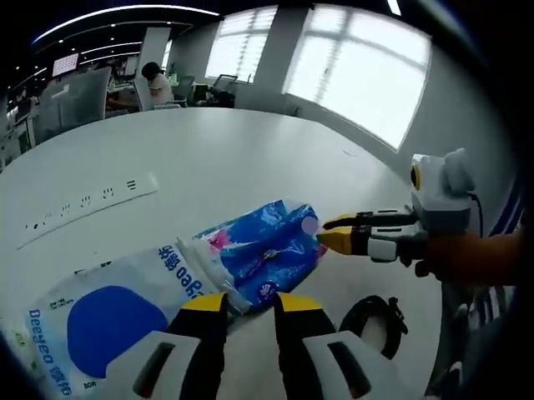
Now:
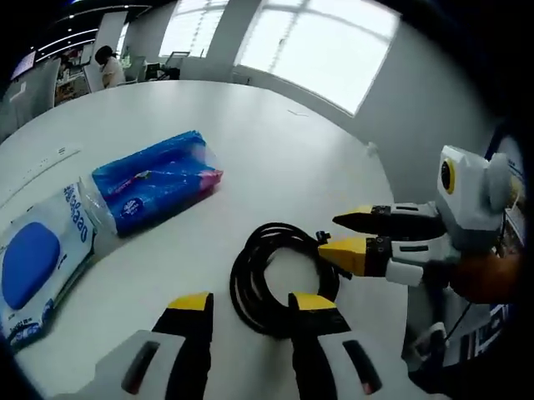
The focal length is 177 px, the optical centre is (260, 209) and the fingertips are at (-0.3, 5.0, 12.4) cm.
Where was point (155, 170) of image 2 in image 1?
[280, 249]
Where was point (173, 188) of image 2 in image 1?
[297, 268]
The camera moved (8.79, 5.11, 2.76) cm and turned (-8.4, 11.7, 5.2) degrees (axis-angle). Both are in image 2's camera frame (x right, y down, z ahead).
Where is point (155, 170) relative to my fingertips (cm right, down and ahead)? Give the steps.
In image 1: (280, 249)
Lens distortion: too large to triangulate
Depth by eye ≈ 14.7 cm
Right of the camera ≈ -10.2 cm
Down from the camera ≈ -3.8 cm
From the fingertips = (right, down, depth) - fingertips = (-10.2, -3.8, 14.7) - (-0.3, 5.0, 12.4) = (-9.9, -8.8, 2.3) cm
If I closed now, would that point be between the fingertips? no
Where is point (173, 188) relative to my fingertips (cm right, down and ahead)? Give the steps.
In image 1: (297, 268)
Lens distortion: too large to triangulate
Depth by eye ≈ 15.2 cm
Right of the camera ≈ -8.2 cm
Down from the camera ≈ -1.9 cm
From the fingertips = (right, down, depth) - fingertips = (-8.2, -1.9, 15.2) - (-0.3, 5.0, 12.4) = (-7.9, -6.9, 2.8) cm
If I closed now, would that point be between the fingertips? no
